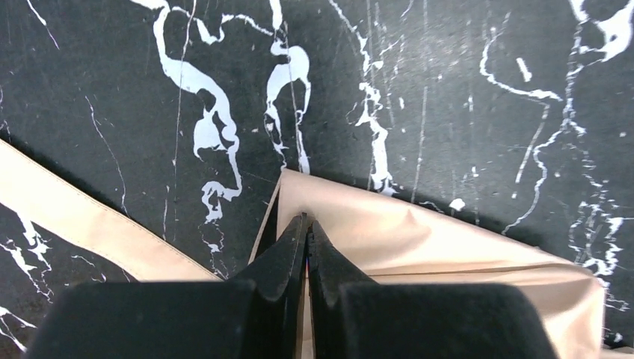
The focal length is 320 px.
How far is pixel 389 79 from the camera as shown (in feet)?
0.46

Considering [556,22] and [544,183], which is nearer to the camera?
[556,22]

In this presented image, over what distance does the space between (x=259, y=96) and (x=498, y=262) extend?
5.29 inches

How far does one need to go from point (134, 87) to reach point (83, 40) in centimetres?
2.8

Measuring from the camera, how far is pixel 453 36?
131 millimetres

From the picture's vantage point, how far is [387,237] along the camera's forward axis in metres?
0.15

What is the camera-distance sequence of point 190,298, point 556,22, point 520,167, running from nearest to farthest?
point 190,298 < point 556,22 < point 520,167

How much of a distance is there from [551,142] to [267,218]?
136 mm

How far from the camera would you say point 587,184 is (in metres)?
0.15

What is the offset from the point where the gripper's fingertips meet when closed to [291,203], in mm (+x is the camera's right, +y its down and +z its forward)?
(-7, -8, 5)

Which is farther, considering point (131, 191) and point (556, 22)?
point (131, 191)

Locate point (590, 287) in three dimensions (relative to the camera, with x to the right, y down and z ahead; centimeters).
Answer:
(12.2, 4.6, 13.9)

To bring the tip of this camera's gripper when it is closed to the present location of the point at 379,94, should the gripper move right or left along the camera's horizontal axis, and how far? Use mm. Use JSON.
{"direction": "right", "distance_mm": 32}

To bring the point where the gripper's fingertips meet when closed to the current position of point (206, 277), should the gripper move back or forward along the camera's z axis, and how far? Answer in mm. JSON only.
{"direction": "forward", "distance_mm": 29}

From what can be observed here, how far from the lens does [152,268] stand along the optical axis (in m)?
0.18

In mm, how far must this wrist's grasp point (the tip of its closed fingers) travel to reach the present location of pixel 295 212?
9

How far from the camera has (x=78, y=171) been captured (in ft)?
0.53

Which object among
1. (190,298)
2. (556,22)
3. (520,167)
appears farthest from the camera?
(520,167)

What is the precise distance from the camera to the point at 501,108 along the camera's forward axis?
13.9 cm

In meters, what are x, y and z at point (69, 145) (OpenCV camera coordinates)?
(-0.120, -0.018, 0.158)

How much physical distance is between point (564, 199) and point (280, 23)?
0.502 feet

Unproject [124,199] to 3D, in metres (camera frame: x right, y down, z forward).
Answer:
(-0.097, 0.009, 0.166)

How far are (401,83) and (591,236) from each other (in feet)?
0.40

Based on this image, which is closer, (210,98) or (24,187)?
(210,98)

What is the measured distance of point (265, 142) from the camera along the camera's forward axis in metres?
0.15

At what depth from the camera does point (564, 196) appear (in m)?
0.15

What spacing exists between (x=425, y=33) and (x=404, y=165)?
0.186ft
